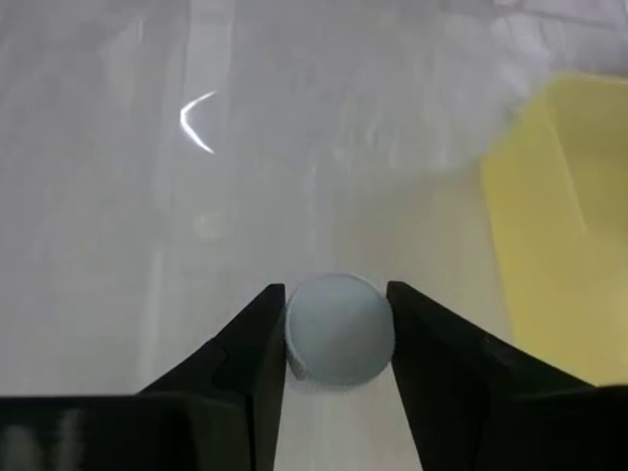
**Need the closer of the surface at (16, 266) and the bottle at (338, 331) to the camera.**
The bottle at (338, 331).

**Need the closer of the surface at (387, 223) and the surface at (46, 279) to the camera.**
The surface at (46, 279).

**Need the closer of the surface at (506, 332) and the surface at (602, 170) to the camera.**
The surface at (506, 332).

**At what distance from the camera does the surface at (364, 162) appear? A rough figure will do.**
Its depth is about 24 cm.

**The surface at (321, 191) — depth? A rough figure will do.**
Depth: 23 cm.

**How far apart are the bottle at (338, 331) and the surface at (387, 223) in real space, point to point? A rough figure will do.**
Approximately 15 cm.

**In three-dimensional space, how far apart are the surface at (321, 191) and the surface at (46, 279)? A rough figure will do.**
Best guess: 14 cm.

